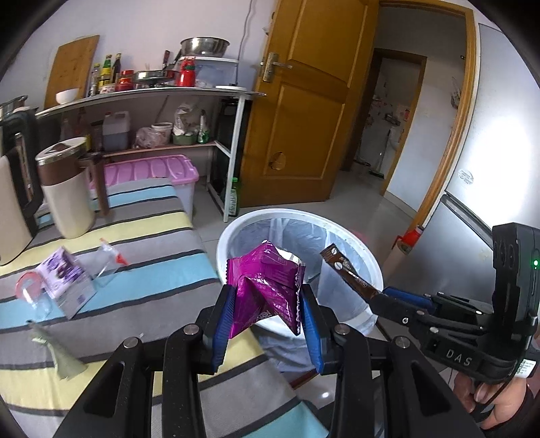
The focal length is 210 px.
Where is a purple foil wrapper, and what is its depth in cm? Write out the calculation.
Pixel: (267, 280)
Opposite edges: (237, 289), (299, 287)
Size in the image = √((299 − 237)² + (289 − 287)²) = 62 px
Real size ≈ 3.5 cm
Depth = focal length × real size / size in the image = 210 × 3.5 / 62 = 11.9 cm
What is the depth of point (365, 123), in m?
2.447
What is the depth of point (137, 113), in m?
0.868
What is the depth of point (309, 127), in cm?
117.0
